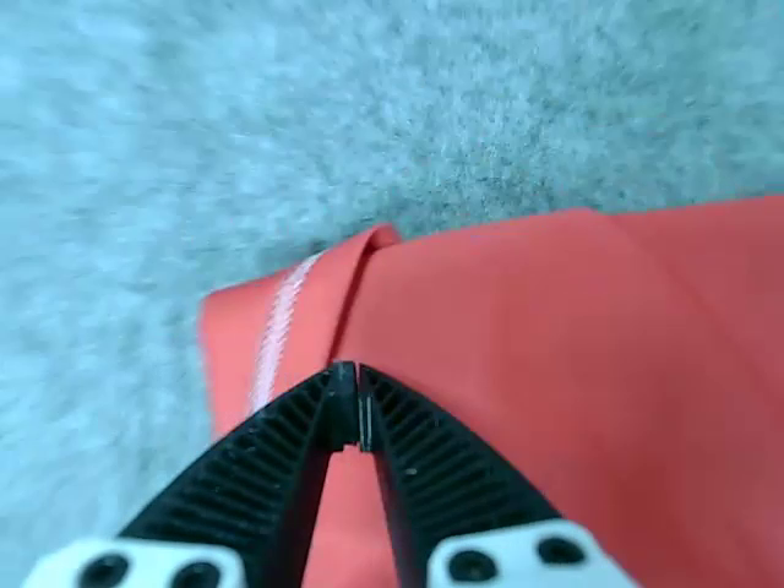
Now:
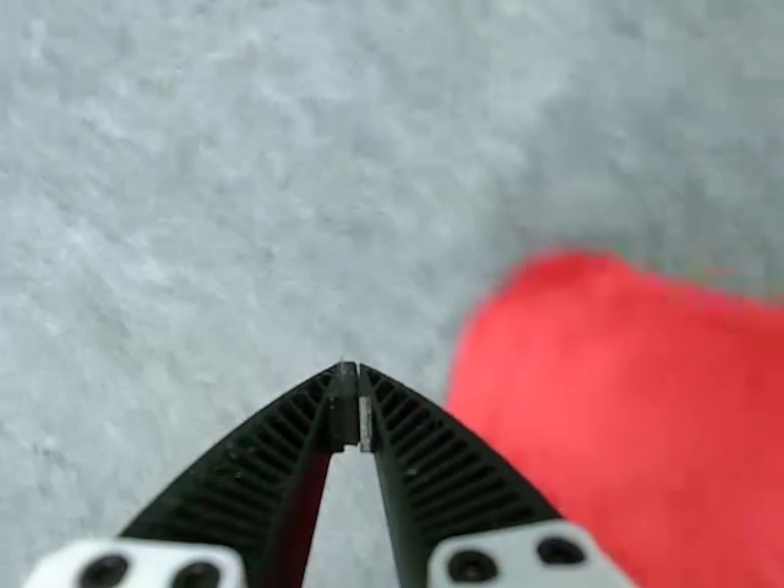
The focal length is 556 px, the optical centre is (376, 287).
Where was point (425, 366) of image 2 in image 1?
[130, 359]
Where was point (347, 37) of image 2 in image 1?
out of view
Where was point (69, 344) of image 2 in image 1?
out of view
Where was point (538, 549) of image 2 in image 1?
on the gripper
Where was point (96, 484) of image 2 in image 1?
out of view
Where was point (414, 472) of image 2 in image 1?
on the gripper
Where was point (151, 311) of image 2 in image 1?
out of view
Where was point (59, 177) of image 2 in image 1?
out of view
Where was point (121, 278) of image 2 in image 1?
out of view
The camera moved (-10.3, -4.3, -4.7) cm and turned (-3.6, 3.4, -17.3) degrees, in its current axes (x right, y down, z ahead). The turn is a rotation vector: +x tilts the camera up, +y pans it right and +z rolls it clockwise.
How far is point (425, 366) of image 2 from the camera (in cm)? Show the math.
Match in image 1: (130, 359)
Lens distortion: small
With the camera's turn undone = (130, 359) rotated by (3.6, -3.4, 17.3) degrees = (85, 242)
Disparity in x = 85 - 425 = -340 px
Pixels from centre = 85 - 376 = -291 px
Depth = (focal length * move right - pixels from centre * move ahead) / disparity = (556 * (-10.3) - (-291) * (-4.7)) / (-340) = (-5726.8 - 1367.7) / (-340) = -7094.5 / (-340) = 20.9 cm
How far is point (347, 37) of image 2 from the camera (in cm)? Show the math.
Match in image 1: out of view, so can't triangulate
Depth by eye: about 18.3 cm
